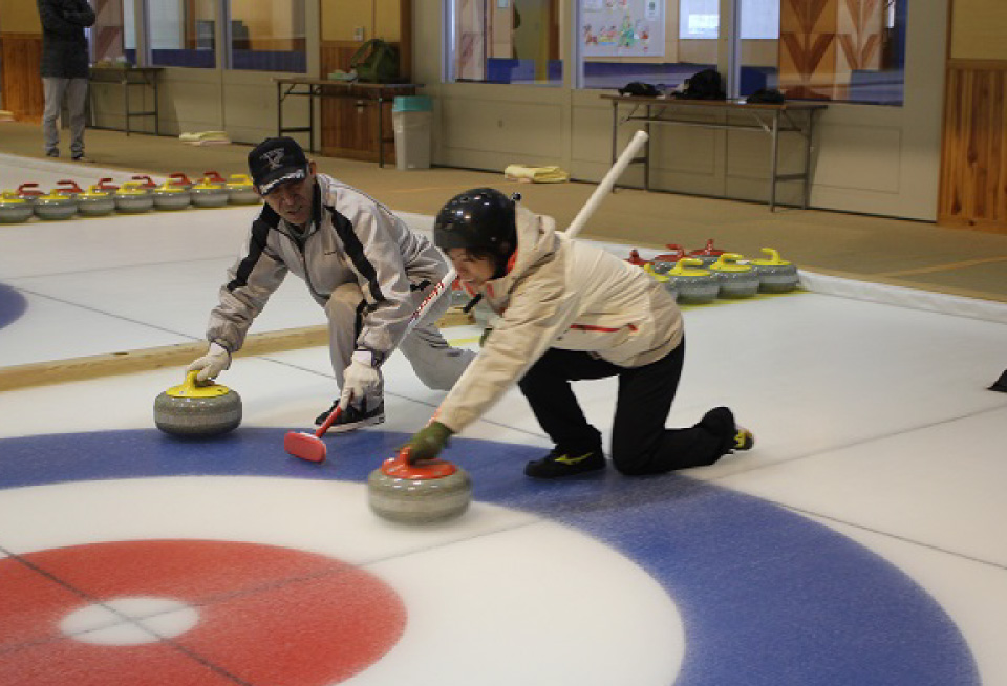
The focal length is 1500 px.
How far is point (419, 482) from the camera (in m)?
4.262
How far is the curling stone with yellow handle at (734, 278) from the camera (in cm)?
813.3
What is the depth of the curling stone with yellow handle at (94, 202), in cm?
1135.9
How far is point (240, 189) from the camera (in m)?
12.141
